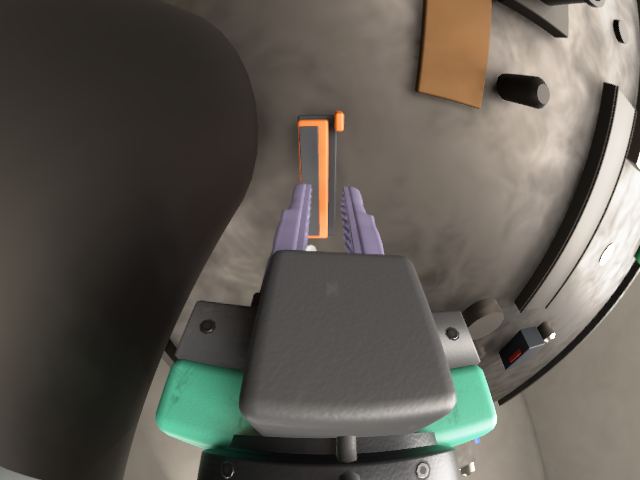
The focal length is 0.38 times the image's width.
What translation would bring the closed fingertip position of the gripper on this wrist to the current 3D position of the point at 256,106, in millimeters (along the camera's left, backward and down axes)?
(54, -1, -74)

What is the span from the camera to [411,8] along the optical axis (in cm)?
11.5

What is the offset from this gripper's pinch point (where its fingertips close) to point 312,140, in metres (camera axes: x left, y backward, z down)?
(0.010, -0.002, -0.042)

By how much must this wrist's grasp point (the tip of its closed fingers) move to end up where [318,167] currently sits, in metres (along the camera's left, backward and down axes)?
(0.005, -0.014, -0.025)

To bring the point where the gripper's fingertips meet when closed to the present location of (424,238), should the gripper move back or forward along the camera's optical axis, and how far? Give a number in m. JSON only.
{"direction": "forward", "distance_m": 0.071}

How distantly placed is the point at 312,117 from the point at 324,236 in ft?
0.34

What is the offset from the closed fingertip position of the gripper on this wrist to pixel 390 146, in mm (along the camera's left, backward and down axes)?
(-53, -18, -46)

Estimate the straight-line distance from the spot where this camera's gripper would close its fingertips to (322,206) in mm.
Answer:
36

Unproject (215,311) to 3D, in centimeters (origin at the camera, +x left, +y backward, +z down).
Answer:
(2.9, -6.1, 2.0)

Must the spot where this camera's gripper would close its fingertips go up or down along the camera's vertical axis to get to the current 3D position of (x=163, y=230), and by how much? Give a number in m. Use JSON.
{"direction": "down", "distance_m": 0.027}

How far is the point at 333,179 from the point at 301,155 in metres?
0.04

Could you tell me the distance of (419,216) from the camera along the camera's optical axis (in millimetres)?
222

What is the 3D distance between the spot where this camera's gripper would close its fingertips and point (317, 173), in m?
0.03

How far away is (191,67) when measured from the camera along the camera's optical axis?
7.9 centimetres

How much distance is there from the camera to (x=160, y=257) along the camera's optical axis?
0.07 metres

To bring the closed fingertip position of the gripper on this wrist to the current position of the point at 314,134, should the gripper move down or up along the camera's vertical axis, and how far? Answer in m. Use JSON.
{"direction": "up", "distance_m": 0.046}

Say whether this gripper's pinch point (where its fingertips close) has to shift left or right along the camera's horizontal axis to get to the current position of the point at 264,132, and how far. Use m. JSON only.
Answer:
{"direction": "left", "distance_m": 0.049}

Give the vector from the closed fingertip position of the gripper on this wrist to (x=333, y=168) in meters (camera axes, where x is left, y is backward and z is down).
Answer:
(-0.007, -0.025, -0.028)

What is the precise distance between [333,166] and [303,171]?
2.6 cm

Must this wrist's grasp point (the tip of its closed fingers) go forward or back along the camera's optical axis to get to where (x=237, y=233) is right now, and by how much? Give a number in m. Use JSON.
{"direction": "forward", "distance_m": 0.072}
